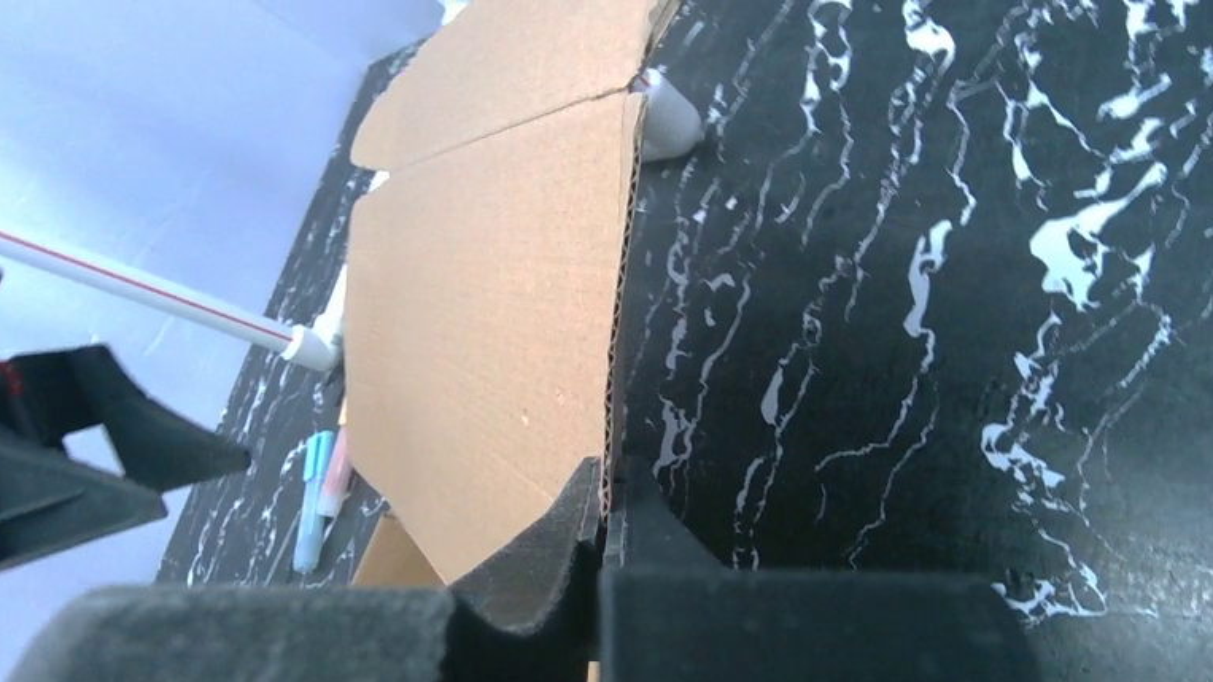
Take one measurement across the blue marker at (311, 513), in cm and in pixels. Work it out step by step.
True span ~ 11.9 cm
Edges: (305, 573), (321, 431)
Span in the image = sqrt((321 - 305)**2 + (573 - 431)**2) = 143 px
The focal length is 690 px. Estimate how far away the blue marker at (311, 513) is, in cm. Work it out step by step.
Depth = focal length * true span / span in the image = 690 * 11.9 / 143 = 57.4 cm
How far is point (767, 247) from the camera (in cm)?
35.2
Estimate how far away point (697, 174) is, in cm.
40.5
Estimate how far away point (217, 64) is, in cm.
82.1
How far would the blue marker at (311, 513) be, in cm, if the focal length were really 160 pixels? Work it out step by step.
Depth = focal length * true span / span in the image = 160 * 11.9 / 143 = 13.3 cm
